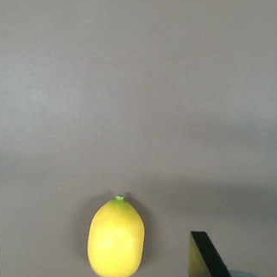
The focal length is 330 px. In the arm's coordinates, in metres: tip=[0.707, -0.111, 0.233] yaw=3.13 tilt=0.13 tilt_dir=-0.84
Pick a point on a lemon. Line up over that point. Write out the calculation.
Lemon: at (116, 240)
Spot straight below the gripper: (122, 174)
Error right in the picture: about -0.005 m
Error up in the picture: about -0.061 m
Picture right, in the arm's axes = (cos(yaw), sin(yaw)) = (cos(3.13), sin(3.13)) = (-1.000, 0.012)
Picture up, in the arm's axes = (-sin(yaw), cos(yaw)) = (-0.012, -1.000)
Move = error right * picture right + error up * picture up = -0.005 * (-1.000, 0.012) + (-0.061) * (-0.012, -1.000) = (0.006, 0.061) m
Goal = tip + move = (0.707, -0.111) + (0.006, 0.061) = (0.713, -0.050) m
Distance to move = sqrt(0.006^2 + 0.061^2) = 0.061 m
Lined up already (within 0.02 m)? 0.061 >= 0.02, so no
